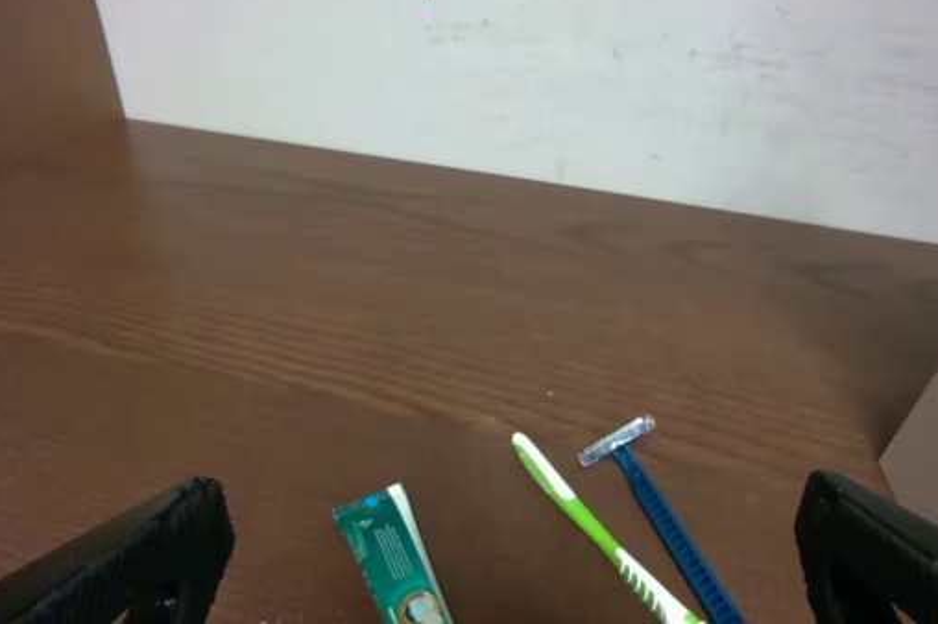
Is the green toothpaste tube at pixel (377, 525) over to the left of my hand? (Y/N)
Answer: Y
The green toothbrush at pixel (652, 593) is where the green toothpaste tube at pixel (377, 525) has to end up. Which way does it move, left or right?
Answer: right
